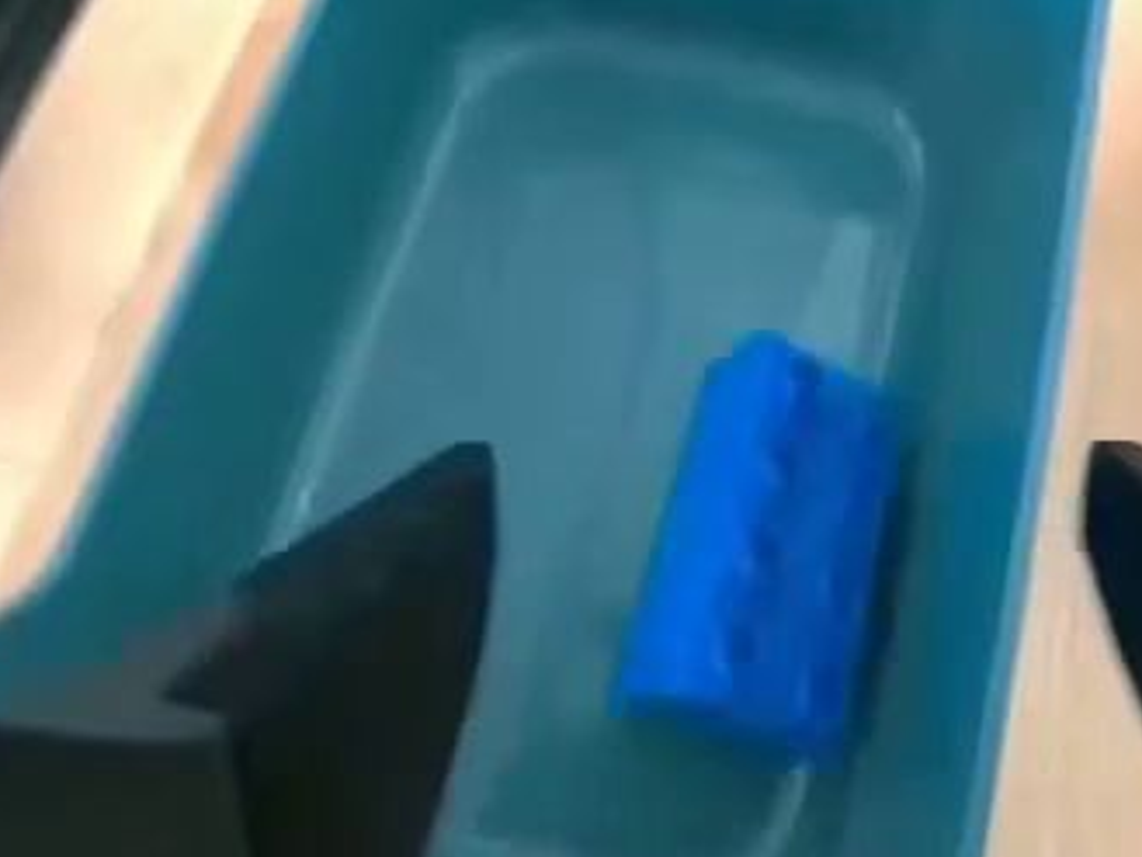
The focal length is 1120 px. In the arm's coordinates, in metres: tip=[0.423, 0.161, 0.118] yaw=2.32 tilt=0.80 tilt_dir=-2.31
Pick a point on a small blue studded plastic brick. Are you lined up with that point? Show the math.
Small blue studded plastic brick: pixel (751, 622)
Going straight down, the gripper lands at: (789, 626)
Offset right in the picture ≈ -0.006 m
Offset up in the picture ≈ 0.000 m
Picture right, in the arm's axes = (cos(yaw), sin(yaw)) = (cos(2.32), sin(2.32)) = (-0.681, 0.732)
Picture up, in the arm's axes = (-sin(yaw), cos(yaw)) = (-0.732, -0.681)
Move = offset right × picture right + offset up × picture up = -0.006 × (-0.681, 0.732) + 0.000 × (-0.732, -0.681) = (0.004, -0.004) m
New position = tip + move = (0.423, 0.161) + (0.004, -0.004) = (0.427, 0.157) m
Distance to move = √(0.004² + (-0.004)²) = 0.006 m
Lined up (within 0.02 m)? 0.006 < 0.02, so yes
